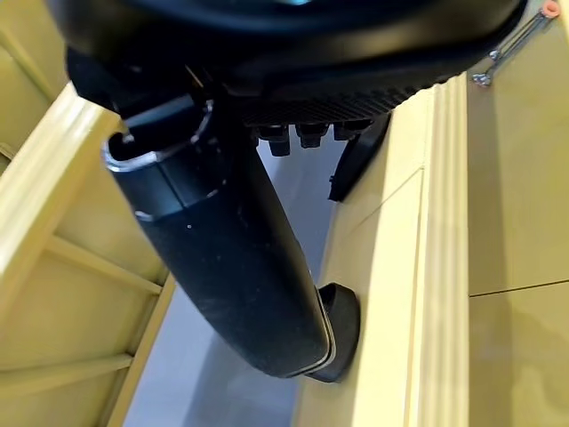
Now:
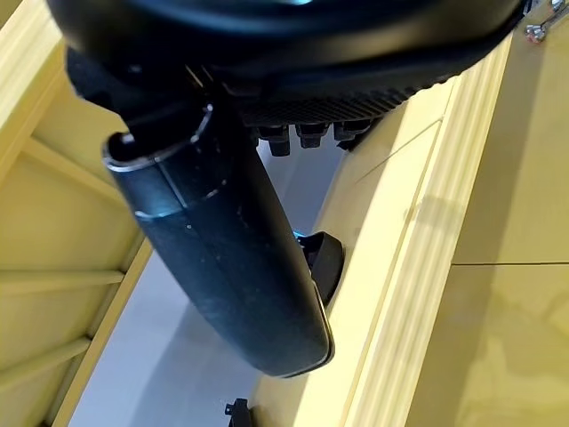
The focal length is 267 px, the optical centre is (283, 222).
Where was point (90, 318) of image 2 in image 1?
[98, 415]
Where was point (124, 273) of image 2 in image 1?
[132, 358]
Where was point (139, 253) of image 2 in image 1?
[147, 334]
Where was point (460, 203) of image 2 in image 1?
[459, 237]
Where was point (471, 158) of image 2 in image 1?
[458, 196]
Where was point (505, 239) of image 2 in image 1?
[509, 264]
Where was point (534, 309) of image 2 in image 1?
[559, 330]
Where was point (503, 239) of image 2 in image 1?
[508, 264]
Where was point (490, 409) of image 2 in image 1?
out of view
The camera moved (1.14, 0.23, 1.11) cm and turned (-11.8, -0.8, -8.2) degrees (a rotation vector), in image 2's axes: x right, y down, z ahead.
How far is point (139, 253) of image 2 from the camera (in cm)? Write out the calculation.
Match in image 1: (147, 334)
Lens distortion: small
Without the rotation = (147, 334) rotated by (11.8, 0.8, 8.2) degrees = (149, 255)
Disparity in x = 149 - 139 = 10 px
Pixels from centre = 149 - 283 = -134 px
Depth = (focal length · move right - pixels from centre · move ahead) / disparity = (267 · 1.14 - (-134) · 1.11) / 10 = (304.38 - (-148.74)) / 10 = 453.12 / 10 = 45.3 cm
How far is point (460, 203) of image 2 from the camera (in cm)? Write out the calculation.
Match in image 1: (459, 237)
Lens distortion: small
Without the rotation = (459, 237) rotated by (11.8, 0.8, 8.2) degrees = (464, 207)
Disparity in x = 464 - 460 = 4 px, too small to triangulate
Depth ≈ 20.3 cm
